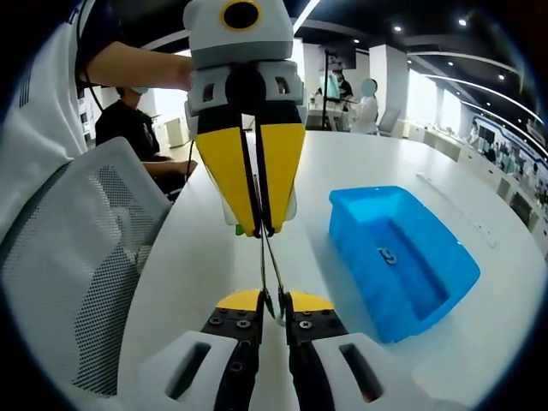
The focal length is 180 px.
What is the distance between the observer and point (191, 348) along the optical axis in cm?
4.5

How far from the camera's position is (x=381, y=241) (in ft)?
0.643

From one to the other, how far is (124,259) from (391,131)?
238.4cm

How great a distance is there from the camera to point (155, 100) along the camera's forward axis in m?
3.051

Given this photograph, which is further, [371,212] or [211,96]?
[371,212]

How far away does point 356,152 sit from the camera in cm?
48.6

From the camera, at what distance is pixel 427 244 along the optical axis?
0.158 m

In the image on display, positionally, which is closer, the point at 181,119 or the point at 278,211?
the point at 278,211

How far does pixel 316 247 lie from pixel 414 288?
0.413ft

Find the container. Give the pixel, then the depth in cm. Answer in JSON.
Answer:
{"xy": [351, 248], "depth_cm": 16.1}

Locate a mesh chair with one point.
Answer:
(78, 258)

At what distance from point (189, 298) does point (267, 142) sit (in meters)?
0.154

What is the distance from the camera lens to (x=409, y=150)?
1.928 ft

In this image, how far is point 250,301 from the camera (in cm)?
8.7

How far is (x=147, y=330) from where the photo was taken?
0.353ft

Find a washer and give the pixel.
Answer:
(387, 255)

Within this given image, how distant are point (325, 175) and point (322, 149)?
0.615ft

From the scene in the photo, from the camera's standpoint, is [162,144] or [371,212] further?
[162,144]

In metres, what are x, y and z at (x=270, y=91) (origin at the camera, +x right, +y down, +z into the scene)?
(-0.003, -0.071, 0.092)

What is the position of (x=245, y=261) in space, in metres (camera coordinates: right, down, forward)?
(-0.032, 0.055, 0.184)
